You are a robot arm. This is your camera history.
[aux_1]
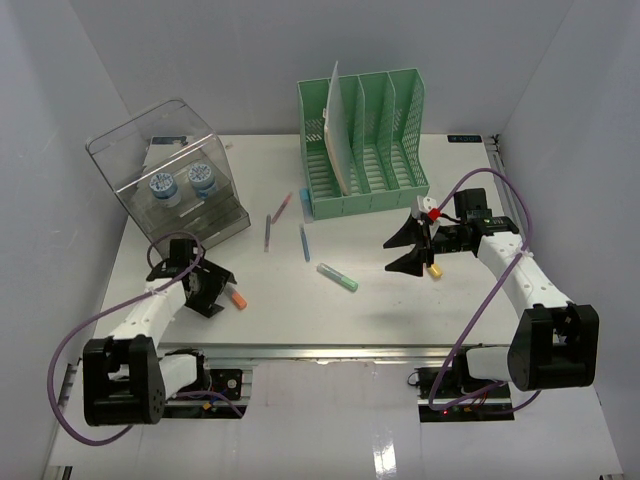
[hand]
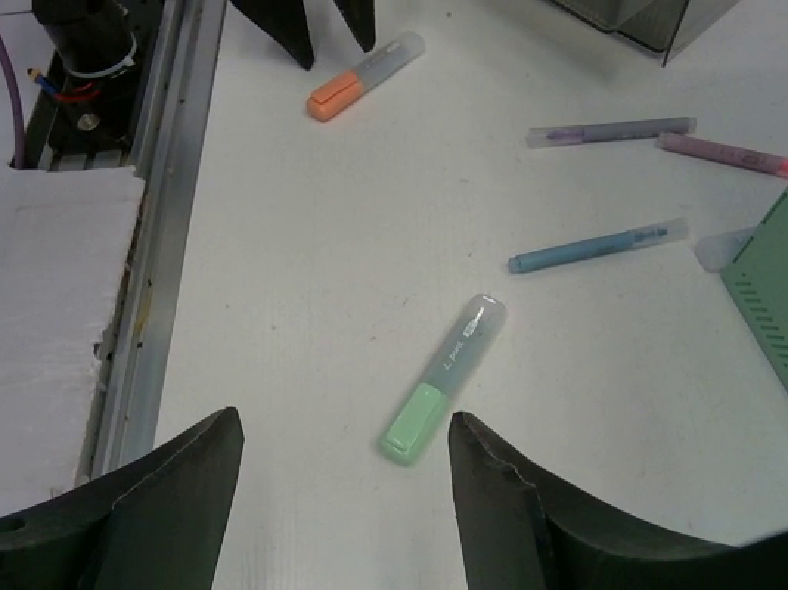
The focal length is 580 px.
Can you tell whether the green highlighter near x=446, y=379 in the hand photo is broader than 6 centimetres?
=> nope
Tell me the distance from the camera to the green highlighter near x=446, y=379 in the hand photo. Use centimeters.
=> Looks like 33.5 centimetres.
